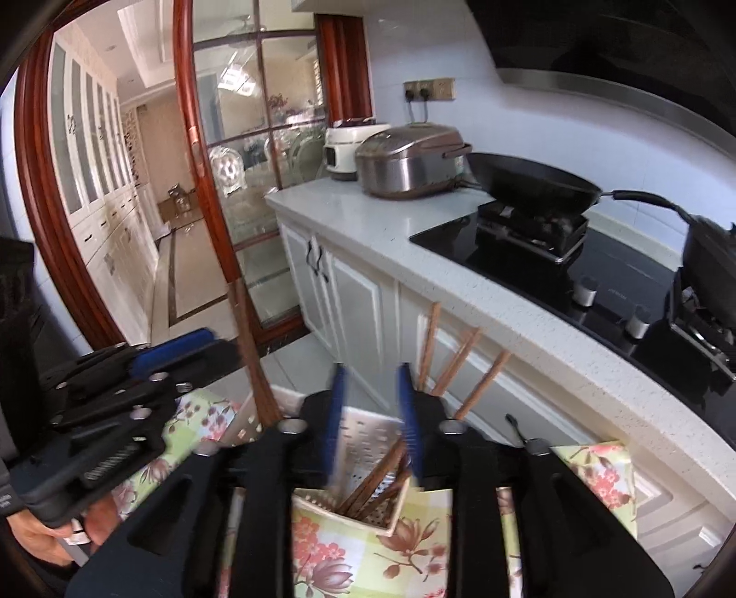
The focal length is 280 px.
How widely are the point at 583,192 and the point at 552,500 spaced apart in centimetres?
50.2

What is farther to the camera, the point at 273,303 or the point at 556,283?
the point at 273,303

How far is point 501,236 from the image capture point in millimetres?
525

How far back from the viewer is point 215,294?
200.1 centimetres

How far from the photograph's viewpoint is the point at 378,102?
1.067 metres

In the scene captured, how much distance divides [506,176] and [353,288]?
47.6 centimetres

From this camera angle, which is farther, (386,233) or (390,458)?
(386,233)

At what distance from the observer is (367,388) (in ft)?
3.562

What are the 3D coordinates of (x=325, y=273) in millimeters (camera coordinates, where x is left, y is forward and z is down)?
(140, 882, -98)

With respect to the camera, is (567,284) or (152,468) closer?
(152,468)

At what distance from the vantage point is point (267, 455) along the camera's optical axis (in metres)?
0.064

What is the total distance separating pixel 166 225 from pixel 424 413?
512.2 centimetres

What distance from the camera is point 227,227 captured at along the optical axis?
1.126 m

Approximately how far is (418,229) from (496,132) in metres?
0.519

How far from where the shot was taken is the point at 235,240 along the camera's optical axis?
1193 mm

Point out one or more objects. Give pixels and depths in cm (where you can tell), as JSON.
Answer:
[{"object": "perforated utensil holder", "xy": [368, 435], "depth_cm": 22.2}, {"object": "floral tablecloth", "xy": [331, 548]}]

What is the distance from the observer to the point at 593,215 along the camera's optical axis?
584 millimetres

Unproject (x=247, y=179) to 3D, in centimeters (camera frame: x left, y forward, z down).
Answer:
(54.6, 109.1, -55.7)
